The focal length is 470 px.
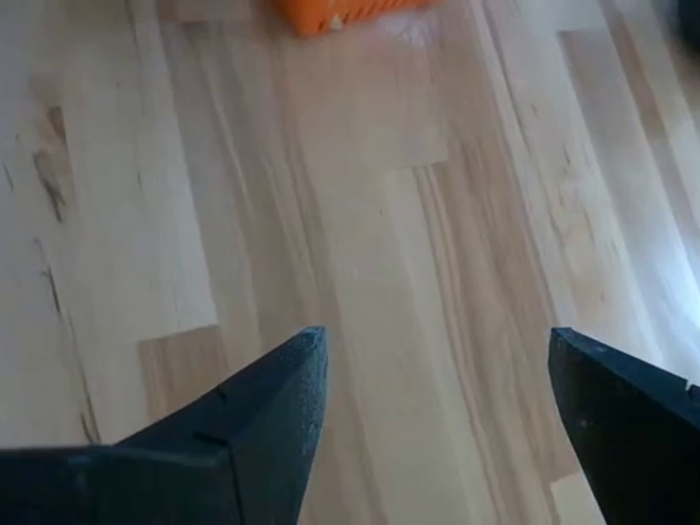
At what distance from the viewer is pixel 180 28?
229 mm

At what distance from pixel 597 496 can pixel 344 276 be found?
15.0 centimetres

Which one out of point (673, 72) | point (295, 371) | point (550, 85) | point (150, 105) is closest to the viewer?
point (295, 371)

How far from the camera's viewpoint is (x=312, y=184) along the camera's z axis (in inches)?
8.89

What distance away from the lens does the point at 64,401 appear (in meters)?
0.189

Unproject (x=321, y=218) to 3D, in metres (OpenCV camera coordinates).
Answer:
(-0.013, -0.021, 0.223)

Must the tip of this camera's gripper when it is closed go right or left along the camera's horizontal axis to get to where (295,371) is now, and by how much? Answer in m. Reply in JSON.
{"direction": "left", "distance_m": 0.031}

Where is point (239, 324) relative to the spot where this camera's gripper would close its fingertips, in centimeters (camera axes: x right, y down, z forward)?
(-6.8, 0.8, 9.9)

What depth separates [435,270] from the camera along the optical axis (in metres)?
0.229

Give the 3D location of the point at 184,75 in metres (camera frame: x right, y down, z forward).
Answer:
(-0.076, -0.086, 0.225)

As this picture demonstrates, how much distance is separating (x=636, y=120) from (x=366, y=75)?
0.567 feet

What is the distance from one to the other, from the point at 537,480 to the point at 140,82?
0.261m

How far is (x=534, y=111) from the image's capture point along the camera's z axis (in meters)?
0.261

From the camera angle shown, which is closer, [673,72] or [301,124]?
[301,124]

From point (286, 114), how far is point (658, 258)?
223mm

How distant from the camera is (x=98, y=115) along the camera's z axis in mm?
213

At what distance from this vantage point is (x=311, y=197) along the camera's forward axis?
0.224 m

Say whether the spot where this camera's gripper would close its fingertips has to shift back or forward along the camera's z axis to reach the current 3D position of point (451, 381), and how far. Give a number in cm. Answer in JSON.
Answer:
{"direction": "forward", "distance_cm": 11.1}

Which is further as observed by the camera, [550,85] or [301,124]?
[550,85]

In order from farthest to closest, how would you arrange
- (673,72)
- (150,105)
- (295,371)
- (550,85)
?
(673,72), (550,85), (150,105), (295,371)

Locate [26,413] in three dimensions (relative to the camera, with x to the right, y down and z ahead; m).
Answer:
(-0.119, 0.056, 0.186)

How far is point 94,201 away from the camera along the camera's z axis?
206 mm

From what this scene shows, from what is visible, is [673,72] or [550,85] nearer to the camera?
[550,85]

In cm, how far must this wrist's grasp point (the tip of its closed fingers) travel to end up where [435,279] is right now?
12.3

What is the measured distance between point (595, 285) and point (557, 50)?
0.475ft

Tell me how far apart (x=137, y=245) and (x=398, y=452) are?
5.63 inches

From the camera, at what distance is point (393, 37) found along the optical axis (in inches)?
9.93
